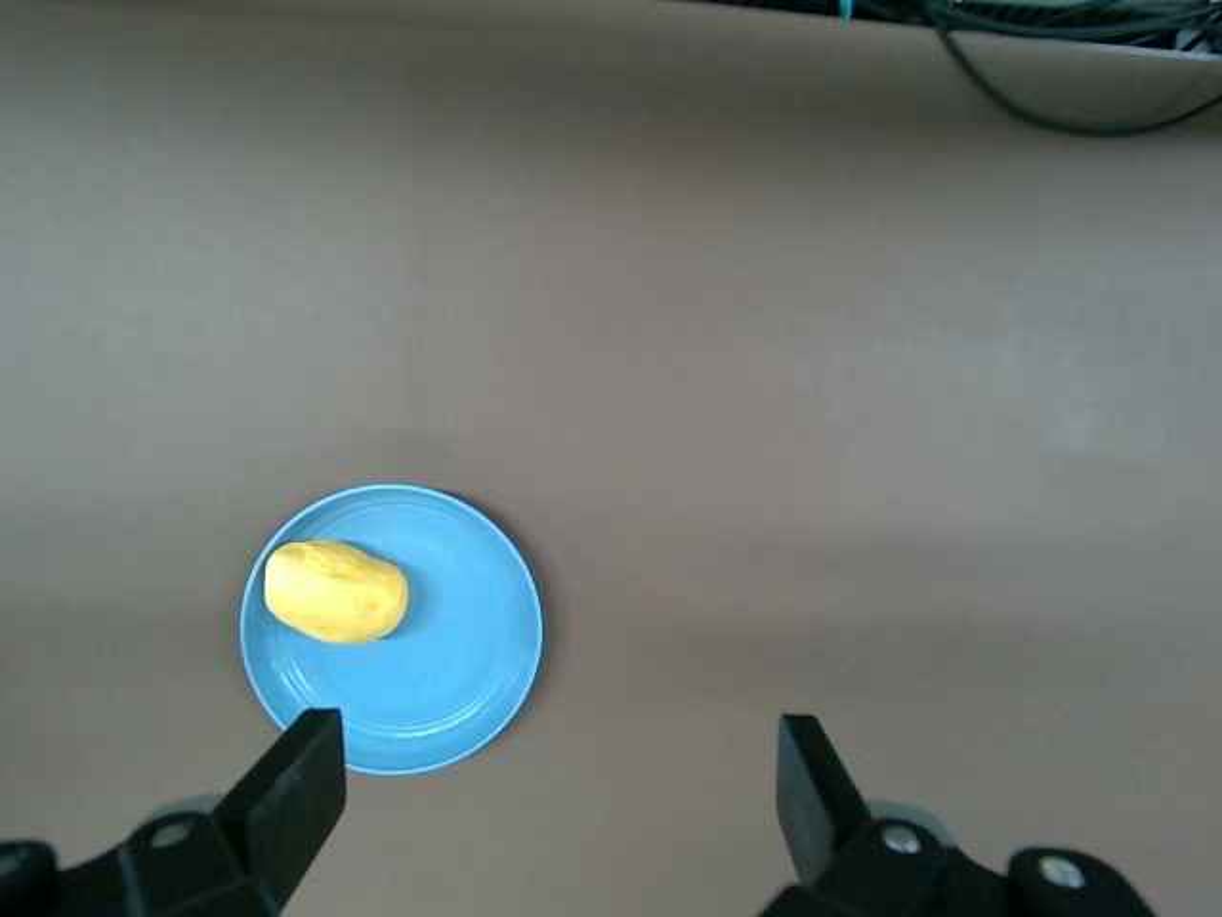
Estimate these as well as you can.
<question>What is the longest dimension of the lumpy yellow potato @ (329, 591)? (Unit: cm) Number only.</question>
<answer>9.0</answer>
